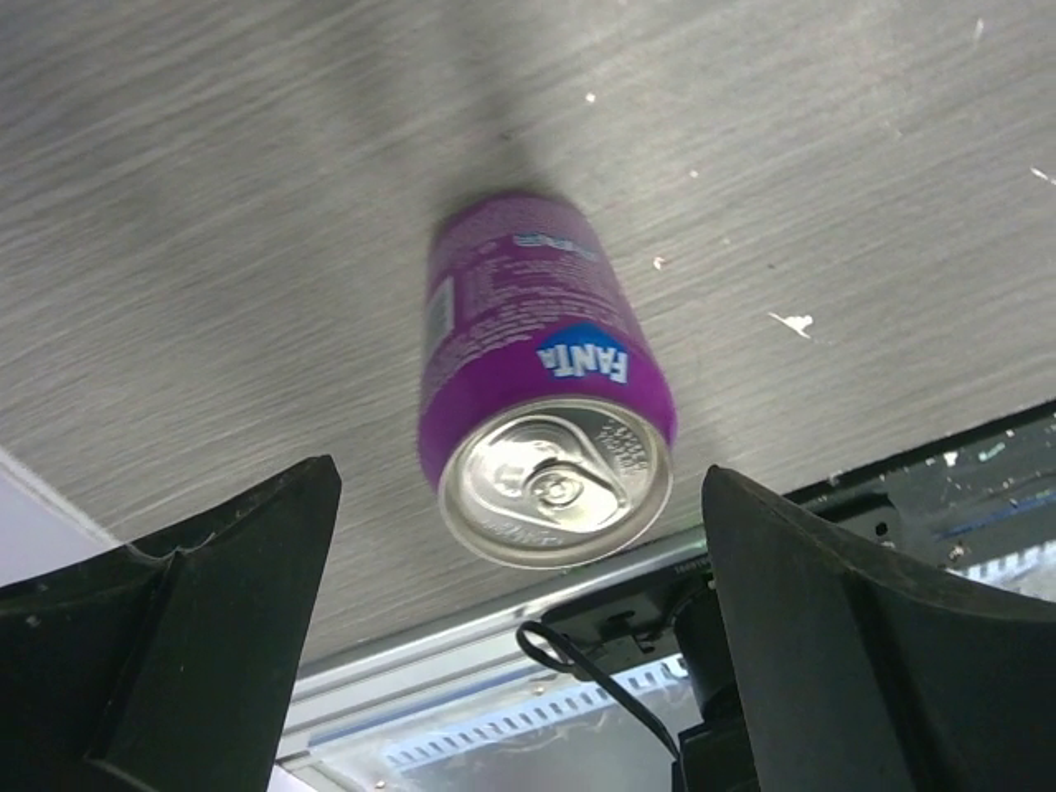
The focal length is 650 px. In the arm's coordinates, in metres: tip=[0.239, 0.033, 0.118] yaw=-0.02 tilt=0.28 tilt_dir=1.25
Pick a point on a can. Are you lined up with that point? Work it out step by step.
Can: at (548, 405)
Where the gripper would land: (518, 472)
Gap right in the picture: about 0.007 m
Gap up in the picture: about 0.021 m
Picture right, in the arm's axes = (cos(yaw), sin(yaw)) = (cos(-0.02), sin(-0.02)) = (1.000, -0.020)
Picture up, in the arm's axes = (-sin(yaw), cos(yaw)) = (0.020, 1.000)
Move = gap right * picture right + gap up * picture up = 0.007 * (1.000, -0.020) + 0.021 * (0.020, 1.000) = (0.007, 0.021) m
Target = tip + move = (0.239, 0.033) + (0.007, 0.021) = (0.246, 0.054) m
Distance to move = sqrt(0.007^2 + 0.021^2) = 0.022 m
Lined up (within 0.02 m)? 0.022 >= 0.02, so no
